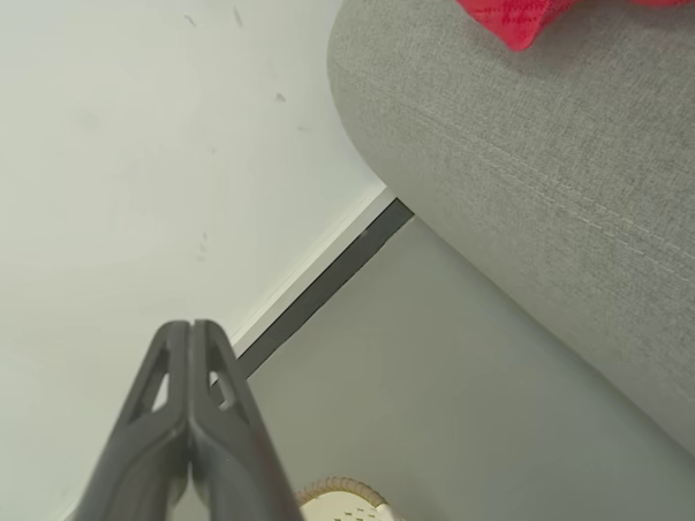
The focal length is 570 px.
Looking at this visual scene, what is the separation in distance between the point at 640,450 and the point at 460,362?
0.19m

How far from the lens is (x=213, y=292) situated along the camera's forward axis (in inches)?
28.25

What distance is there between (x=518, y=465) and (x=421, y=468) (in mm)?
99

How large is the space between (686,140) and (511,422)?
0.40m

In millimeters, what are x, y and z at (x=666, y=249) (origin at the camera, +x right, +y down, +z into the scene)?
(109, -3, 222)

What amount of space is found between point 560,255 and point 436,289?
425 millimetres

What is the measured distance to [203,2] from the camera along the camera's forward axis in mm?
549

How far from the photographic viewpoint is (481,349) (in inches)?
24.54

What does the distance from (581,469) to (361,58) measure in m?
0.38

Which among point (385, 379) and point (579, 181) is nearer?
point (579, 181)

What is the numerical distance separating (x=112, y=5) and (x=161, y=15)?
4.8 centimetres

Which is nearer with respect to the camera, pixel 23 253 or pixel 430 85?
pixel 430 85

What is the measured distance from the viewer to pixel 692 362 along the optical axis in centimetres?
22.6

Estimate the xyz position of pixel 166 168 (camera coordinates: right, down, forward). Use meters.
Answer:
(-0.202, -0.106, 0.613)

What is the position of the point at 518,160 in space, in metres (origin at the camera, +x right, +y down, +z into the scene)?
(0.075, -0.044, 0.283)

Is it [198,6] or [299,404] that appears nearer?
[198,6]

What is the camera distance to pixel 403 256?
0.76 meters

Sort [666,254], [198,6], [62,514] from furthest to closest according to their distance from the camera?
[62,514] → [198,6] → [666,254]

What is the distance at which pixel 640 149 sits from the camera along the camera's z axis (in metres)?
0.23

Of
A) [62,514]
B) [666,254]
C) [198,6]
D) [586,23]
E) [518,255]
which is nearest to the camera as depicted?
[666,254]

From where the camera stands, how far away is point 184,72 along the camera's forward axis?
573 mm

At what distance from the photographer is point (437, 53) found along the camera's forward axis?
1.116 feet

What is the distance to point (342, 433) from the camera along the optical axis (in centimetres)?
67.4
